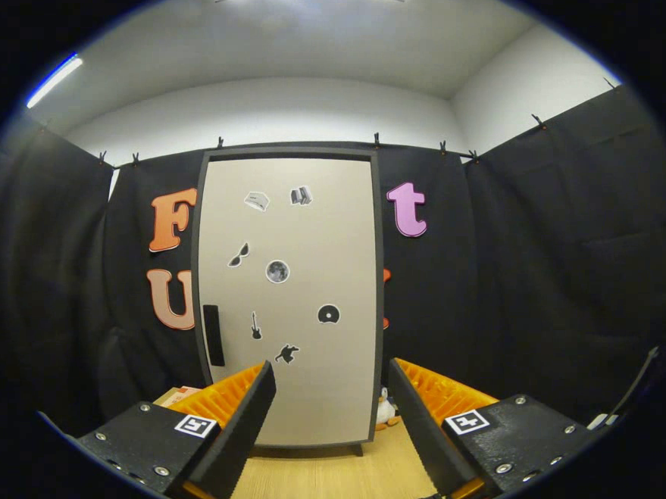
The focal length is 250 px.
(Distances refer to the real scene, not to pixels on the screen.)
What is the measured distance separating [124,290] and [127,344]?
1.034 ft

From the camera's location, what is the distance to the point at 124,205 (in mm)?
923

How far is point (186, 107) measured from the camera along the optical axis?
51.50 inches

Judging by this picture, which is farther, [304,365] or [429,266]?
[429,266]

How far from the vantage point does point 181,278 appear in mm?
890

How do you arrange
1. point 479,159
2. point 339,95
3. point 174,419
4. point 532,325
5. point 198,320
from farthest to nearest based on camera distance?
point 339,95, point 479,159, point 532,325, point 198,320, point 174,419

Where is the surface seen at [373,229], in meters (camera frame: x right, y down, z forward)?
(0.073, -0.043, 0.446)

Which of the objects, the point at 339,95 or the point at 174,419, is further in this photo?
the point at 339,95

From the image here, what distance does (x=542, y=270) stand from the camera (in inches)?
28.67

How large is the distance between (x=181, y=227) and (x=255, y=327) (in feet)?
2.549

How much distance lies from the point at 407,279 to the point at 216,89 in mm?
1997

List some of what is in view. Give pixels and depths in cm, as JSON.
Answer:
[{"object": "tall beige shoe cabinet", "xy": [301, 229], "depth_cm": 43.1}, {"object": "dark vertical handle", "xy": [212, 334], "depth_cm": 37.4}]

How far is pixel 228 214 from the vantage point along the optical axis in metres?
0.420

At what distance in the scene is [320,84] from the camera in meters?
1.455

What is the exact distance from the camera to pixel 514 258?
860 mm

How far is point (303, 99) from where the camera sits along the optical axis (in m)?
1.417

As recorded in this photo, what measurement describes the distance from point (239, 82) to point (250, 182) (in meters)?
1.739

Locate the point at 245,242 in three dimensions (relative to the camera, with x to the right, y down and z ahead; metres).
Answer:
(-0.154, -0.015, 0.416)
